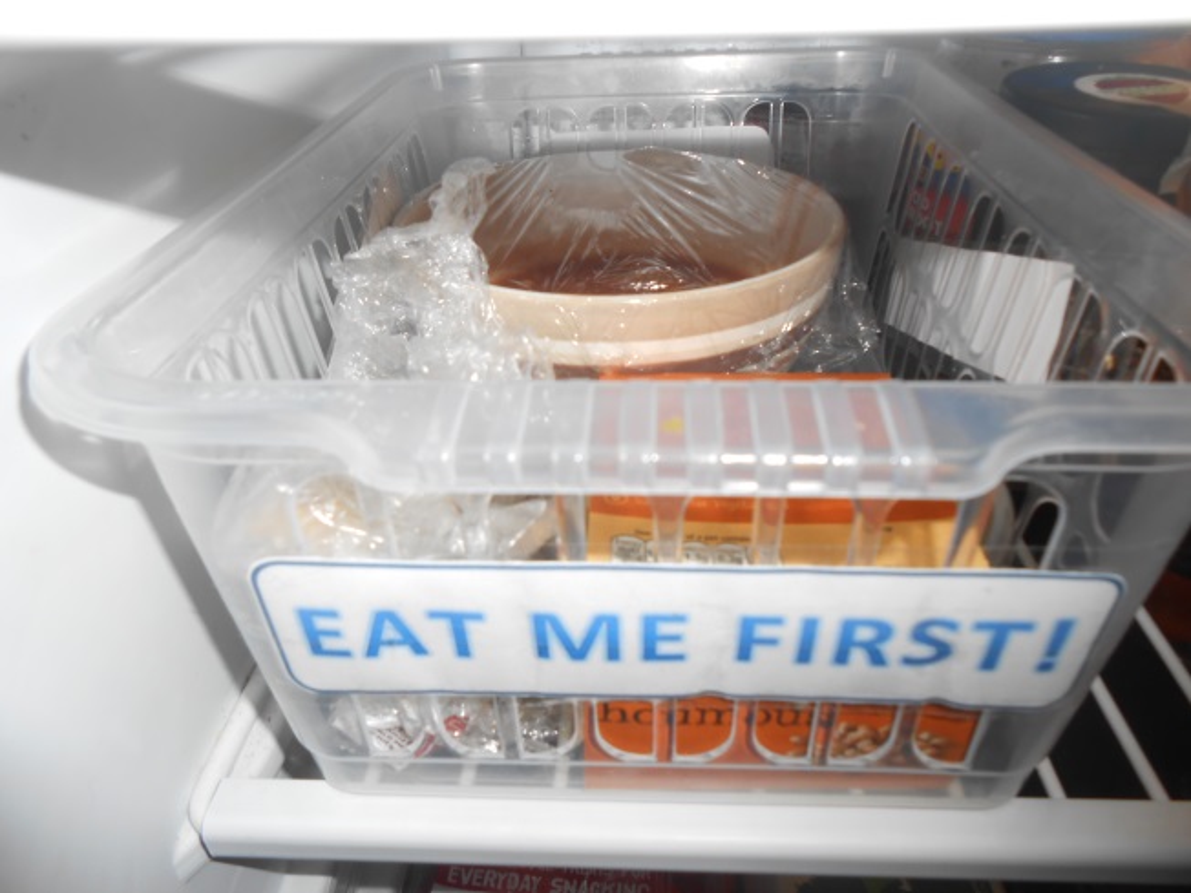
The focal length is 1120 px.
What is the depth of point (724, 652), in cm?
27.9
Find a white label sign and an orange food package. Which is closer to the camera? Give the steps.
White label sign: pixel (684, 627), depth ≈ 27.4 cm
Orange food package: pixel (768, 718), depth ≈ 30.2 cm
Comparison: 27.4 < 30.2
Answer: white label sign
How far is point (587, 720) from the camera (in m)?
0.31
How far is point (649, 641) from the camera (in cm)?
27.7
